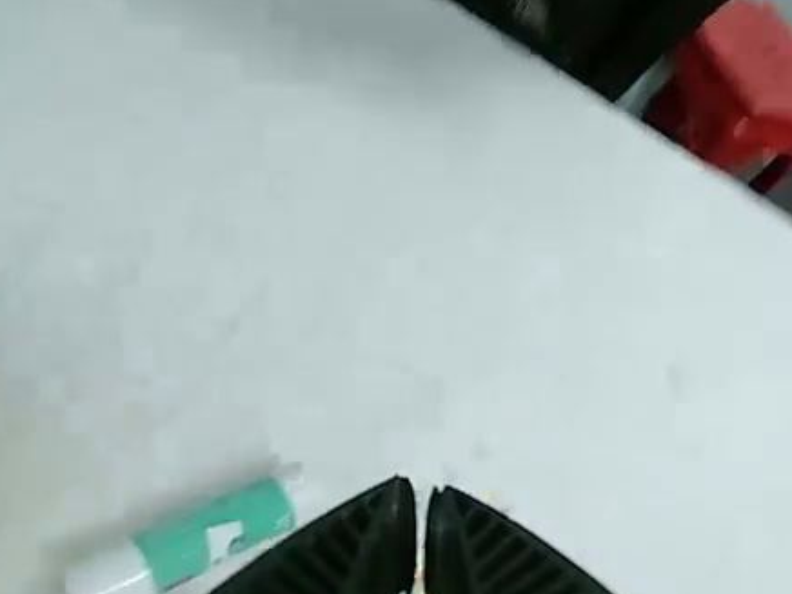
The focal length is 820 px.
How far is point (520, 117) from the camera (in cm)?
43.6
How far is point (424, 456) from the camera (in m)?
0.318
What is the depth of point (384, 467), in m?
0.308
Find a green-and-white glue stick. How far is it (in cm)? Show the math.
Position in the image: (126, 574)
Endpoints: (169, 519), (196, 574)
Apparent size = sqrt((196 - 169)**2 + (574 - 519)**2) = 61 px
True size ~ 1.9 cm
Depth = focal length * true size / apparent size = 820 * 1.9 / 61 = 25.5 cm
